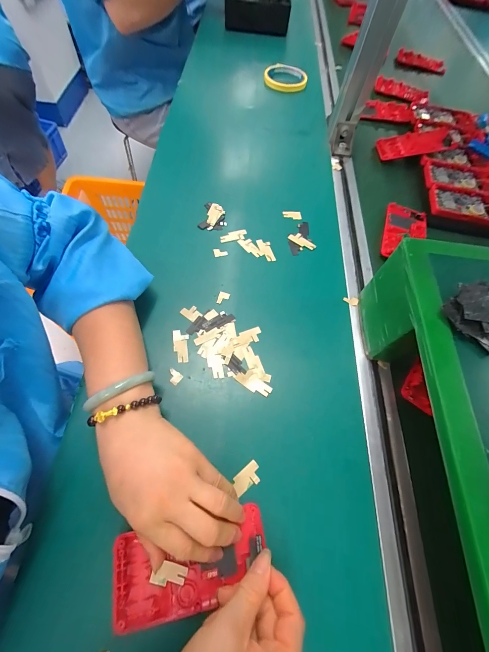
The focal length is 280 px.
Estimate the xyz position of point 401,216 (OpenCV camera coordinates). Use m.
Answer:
(0.245, -0.171, 0.437)

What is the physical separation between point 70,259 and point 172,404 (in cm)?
17.7

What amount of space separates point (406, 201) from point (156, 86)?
2.619 feet

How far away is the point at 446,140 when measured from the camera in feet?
1.55

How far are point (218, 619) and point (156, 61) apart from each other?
1113 mm

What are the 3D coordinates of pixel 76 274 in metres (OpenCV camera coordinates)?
(-0.161, -0.049, 0.269)

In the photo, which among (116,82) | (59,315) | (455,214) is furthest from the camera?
(116,82)

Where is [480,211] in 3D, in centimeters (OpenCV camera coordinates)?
(36.8, -17.9, 43.6)

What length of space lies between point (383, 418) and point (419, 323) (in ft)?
0.40

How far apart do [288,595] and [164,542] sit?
0.10 metres

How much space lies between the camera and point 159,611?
216mm

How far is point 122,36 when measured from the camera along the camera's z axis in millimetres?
697

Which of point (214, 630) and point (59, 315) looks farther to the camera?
point (59, 315)

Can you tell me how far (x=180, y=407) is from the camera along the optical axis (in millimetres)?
299

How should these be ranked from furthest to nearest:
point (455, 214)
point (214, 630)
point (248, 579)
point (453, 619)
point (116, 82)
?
point (116, 82) > point (455, 214) > point (453, 619) > point (248, 579) > point (214, 630)

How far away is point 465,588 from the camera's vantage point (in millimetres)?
312

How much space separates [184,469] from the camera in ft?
0.72

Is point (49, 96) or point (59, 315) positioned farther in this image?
point (49, 96)

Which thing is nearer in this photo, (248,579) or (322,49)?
(248,579)

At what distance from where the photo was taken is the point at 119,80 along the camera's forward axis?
79.3 centimetres

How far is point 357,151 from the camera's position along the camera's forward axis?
1.645 ft

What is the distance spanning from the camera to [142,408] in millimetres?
240

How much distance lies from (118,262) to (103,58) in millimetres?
815
